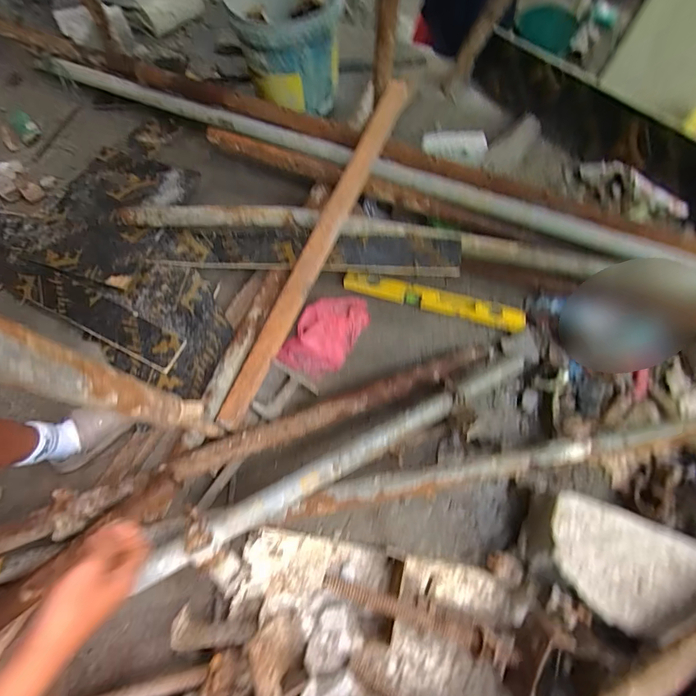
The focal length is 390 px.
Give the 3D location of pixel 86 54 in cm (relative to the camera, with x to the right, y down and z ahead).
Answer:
(-79.3, -89.0, 119.2)

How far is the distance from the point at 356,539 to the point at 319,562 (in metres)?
0.093

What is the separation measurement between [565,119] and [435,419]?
1.071m

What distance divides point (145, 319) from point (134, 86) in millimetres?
750

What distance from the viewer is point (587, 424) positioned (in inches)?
36.60

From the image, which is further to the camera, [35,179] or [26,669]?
[35,179]

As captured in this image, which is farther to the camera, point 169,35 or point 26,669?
point 169,35

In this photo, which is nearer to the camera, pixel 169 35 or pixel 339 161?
pixel 339 161

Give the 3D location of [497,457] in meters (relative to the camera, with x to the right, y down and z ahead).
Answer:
(0.299, 0.219, 0.785)

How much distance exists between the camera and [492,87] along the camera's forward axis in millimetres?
1272

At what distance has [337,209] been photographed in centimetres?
97.3

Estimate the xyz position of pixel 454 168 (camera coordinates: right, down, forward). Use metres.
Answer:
(0.291, -0.490, 1.069)

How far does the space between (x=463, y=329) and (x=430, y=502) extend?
1.440 ft

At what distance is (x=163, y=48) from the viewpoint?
131.8cm

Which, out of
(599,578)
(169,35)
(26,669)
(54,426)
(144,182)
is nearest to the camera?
(26,669)

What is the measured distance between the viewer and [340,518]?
2.909 ft

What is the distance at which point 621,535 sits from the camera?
0.731 meters

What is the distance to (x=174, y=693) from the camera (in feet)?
2.359

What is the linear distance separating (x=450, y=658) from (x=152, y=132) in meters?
1.579

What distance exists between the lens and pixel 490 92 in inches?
50.71

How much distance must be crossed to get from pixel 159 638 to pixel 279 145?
4.002 ft

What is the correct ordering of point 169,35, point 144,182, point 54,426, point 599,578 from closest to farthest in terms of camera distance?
point 599,578
point 54,426
point 144,182
point 169,35

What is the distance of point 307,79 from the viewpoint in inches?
43.92
